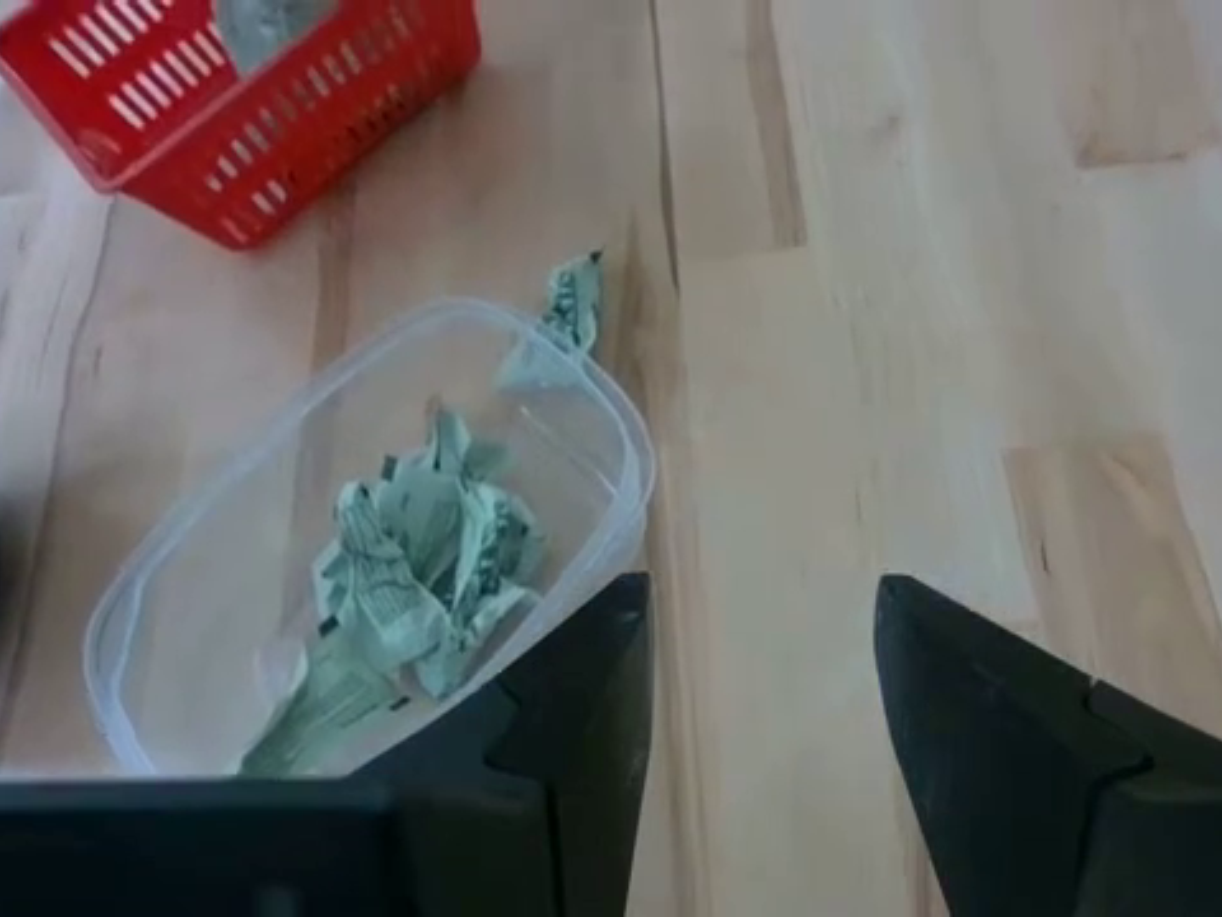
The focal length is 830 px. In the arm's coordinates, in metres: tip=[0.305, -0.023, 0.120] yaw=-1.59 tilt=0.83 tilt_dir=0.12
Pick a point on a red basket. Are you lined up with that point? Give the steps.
Red basket: at (222, 149)
Going straight down, the gripper lands at: (803, 743)
Error right in the image ~ -0.178 m
Error up in the image ~ 0.184 m
Image right, in the arm's axes = (cos(yaw), sin(yaw)) = (cos(-1.59), sin(-1.59)) = (-0.019, -1.000)
Image up, in the arm's axes = (-sin(yaw), cos(yaw)) = (1.000, -0.019)
Move = error right * image right + error up * image up = -0.178 * (-0.019, -1.000) + 0.184 * (1.000, -0.019) = (0.187, 0.175) m
New position = tip + move = (0.305, -0.023) + (0.187, 0.175) = (0.492, 0.152) m
Length of the move = sqrt(0.187**2 + 0.175**2) = 0.256 m
Lined up (within 0.02 m)? 0.256 >= 0.02, so no
